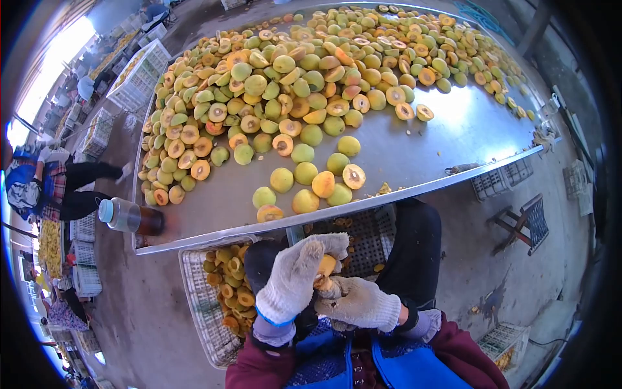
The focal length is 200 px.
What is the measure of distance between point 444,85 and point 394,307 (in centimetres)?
76.7

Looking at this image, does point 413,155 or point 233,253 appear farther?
point 233,253

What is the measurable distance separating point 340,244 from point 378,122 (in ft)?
1.459

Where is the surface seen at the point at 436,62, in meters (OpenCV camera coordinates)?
(0.507, -0.499, 0.513)

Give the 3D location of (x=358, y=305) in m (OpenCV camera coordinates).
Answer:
(0.072, 0.151, 0.229)

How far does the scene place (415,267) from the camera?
1.255ft

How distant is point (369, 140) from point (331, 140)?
110 mm

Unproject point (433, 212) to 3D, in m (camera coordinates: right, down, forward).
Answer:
(0.315, 0.047, 0.413)

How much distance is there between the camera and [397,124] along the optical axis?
53.3cm

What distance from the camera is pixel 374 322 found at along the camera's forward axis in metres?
0.220

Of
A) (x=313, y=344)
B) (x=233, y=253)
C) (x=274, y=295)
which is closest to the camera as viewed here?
(x=274, y=295)

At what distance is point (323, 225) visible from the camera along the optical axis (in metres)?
0.902

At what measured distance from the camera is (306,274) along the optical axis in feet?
0.700

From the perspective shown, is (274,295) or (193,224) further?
(193,224)

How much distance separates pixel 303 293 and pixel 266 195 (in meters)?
0.322

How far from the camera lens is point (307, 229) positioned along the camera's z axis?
0.870 meters

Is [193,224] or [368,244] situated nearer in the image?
[193,224]

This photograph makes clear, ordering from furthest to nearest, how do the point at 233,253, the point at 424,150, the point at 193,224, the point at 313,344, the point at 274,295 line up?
the point at 233,253
the point at 193,224
the point at 424,150
the point at 313,344
the point at 274,295

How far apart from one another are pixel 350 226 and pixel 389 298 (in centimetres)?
61.6

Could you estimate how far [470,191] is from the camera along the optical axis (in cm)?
83.0

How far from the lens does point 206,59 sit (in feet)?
2.316

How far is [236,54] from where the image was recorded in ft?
1.573

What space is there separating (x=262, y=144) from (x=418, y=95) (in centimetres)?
55.2
